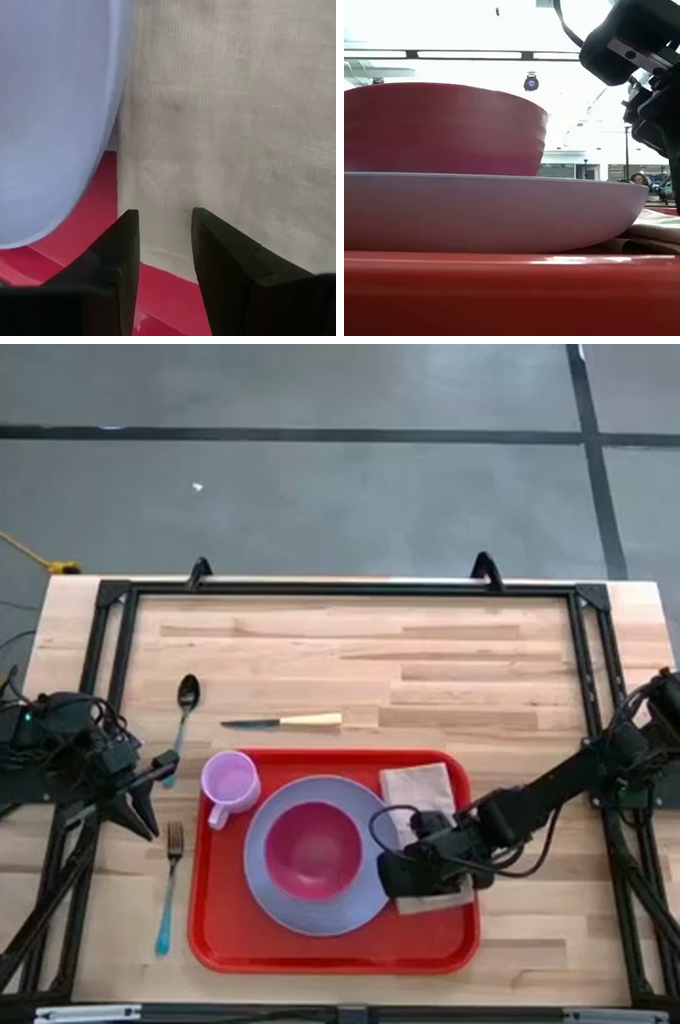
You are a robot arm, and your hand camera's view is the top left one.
Centering the tool tip on the plate at (18, 122) calls for a sideways translation of 2.5in left.
The camera sees the napkin at (270, 122) at a depth of 3.5in.
Depth aside, aligning with the napkin at (270, 122) needs a move of 1.1in right and 1.5in up.
